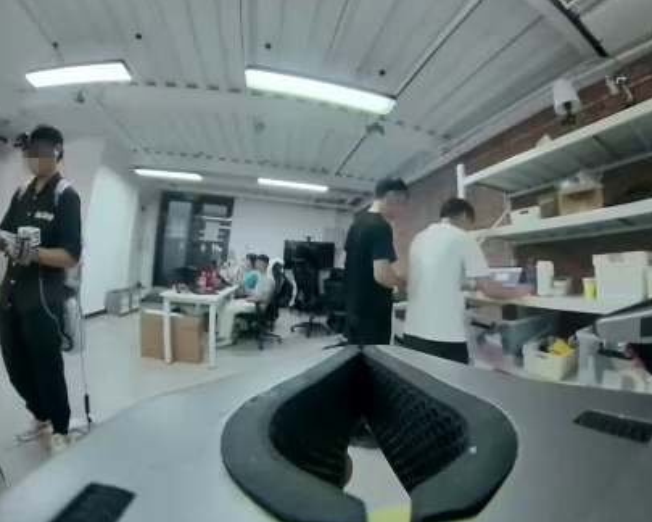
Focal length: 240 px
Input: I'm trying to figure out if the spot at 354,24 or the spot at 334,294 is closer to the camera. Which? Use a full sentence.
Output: Out of the spot at 354,24 and the spot at 334,294, closest to the camera is the spot at 354,24.
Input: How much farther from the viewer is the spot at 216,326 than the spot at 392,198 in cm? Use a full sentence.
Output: The extra depth of the spot at 216,326 over the spot at 392,198 is 181cm.
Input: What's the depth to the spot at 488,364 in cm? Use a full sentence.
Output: The spot at 488,364 has a depth from the camera of 128cm.
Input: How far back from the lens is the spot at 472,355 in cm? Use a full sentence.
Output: The distance between the lens and the spot at 472,355 is 142cm.
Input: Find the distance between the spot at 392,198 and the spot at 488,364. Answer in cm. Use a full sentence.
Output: The estimated distance from the spot at 488,364 to the spot at 392,198 is 121cm.
